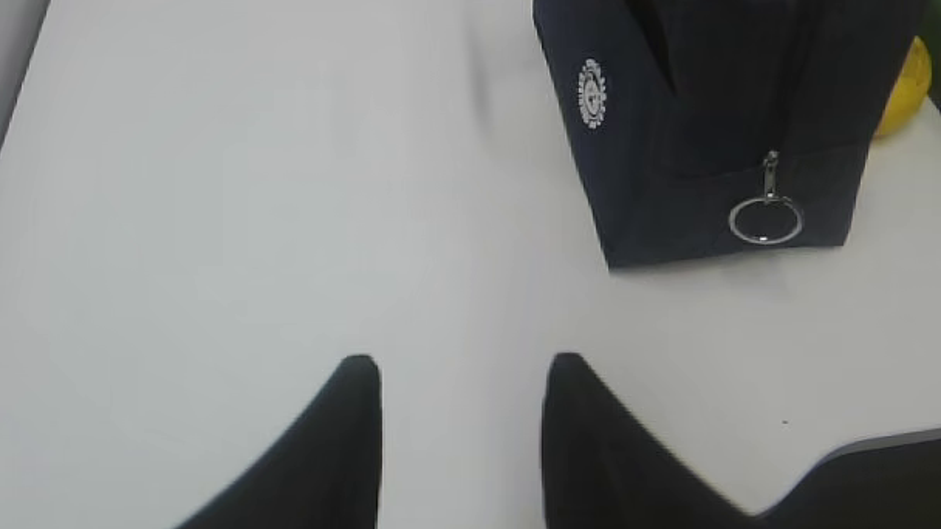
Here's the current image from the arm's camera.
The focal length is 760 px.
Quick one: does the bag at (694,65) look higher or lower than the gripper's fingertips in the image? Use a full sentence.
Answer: The bag at (694,65) is higher in the image.
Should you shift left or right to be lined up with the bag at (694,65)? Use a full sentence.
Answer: In this image, the bag at (694,65) sits on the gripper's right.
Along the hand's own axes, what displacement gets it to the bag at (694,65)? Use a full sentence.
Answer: The gripper should go 9.1 cm right, 2.2 cm up and 19.6 cm forward.
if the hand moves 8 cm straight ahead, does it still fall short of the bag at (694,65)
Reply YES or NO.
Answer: YES
